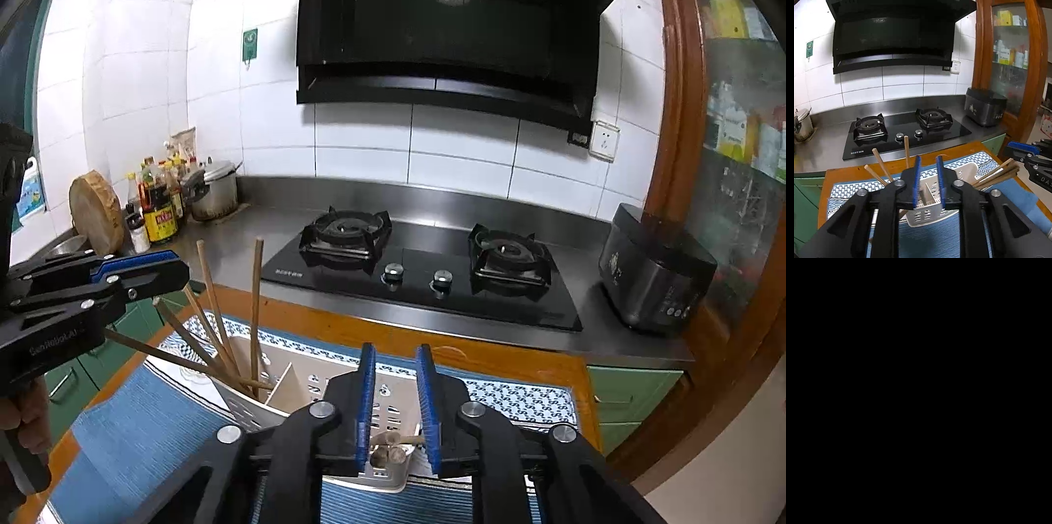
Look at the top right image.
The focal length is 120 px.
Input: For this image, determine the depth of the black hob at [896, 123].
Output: 0.822m.
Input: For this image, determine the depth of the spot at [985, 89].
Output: 0.966m.
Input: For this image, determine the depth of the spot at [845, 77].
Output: 0.702m.
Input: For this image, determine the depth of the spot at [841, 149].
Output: 0.549m.
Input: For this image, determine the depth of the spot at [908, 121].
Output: 0.846m.
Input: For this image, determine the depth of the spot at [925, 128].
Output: 0.771m.
